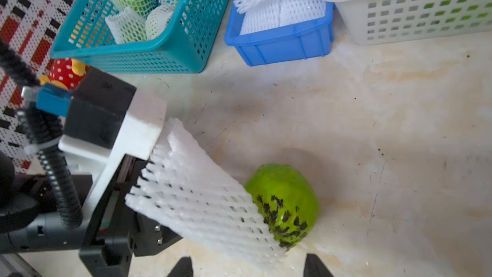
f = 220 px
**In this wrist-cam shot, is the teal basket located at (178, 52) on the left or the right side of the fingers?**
left

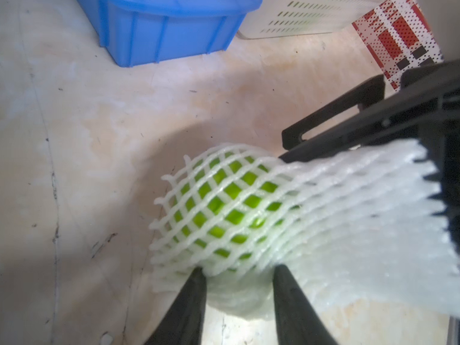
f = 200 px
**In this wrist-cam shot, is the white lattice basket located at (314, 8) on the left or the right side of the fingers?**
right

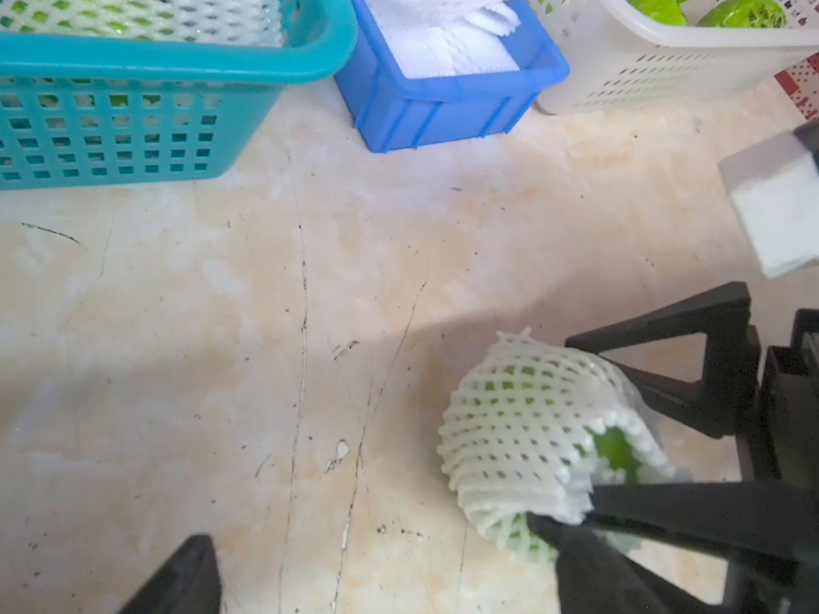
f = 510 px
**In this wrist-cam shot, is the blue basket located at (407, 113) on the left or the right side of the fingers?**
right

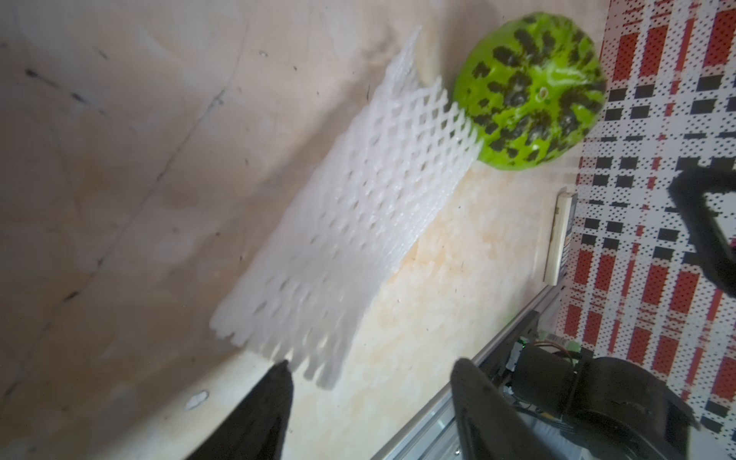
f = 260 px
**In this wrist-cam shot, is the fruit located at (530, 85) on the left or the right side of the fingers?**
right

